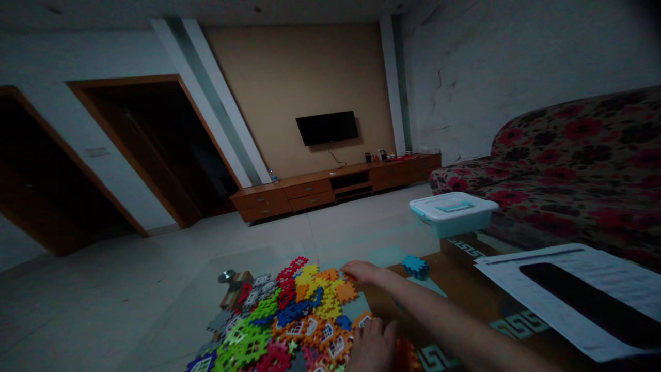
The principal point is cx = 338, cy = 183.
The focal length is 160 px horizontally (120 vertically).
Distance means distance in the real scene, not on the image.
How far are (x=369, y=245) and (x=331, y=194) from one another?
0.98m

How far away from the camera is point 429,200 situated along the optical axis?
675mm

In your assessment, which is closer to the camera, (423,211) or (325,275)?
(325,275)

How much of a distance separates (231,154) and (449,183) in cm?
218.6

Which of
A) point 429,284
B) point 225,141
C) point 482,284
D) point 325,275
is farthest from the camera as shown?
point 225,141

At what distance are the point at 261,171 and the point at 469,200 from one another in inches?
80.96

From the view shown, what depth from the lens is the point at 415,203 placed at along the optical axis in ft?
2.19

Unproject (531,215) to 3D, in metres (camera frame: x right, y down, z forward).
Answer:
(0.920, 0.205, 0.780)

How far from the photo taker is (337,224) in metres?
1.47

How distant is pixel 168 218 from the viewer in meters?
2.54

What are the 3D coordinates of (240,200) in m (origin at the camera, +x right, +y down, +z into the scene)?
(-1.010, 0.235, 1.684)

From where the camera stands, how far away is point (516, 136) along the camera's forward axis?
1208mm

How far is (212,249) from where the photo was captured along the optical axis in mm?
1607

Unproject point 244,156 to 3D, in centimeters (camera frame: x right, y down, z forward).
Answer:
(-109.9, -41.1, 190.1)

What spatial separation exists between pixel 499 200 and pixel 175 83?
385.7 cm

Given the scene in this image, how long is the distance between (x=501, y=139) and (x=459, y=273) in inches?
53.63

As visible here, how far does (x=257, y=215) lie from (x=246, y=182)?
65.2cm

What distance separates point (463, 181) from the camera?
1070mm

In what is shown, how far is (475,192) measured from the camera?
100.3cm

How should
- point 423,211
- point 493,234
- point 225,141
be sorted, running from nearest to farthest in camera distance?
point 423,211, point 493,234, point 225,141

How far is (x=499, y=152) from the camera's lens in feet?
4.43

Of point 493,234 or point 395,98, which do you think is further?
point 395,98

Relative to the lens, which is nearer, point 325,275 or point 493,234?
point 325,275
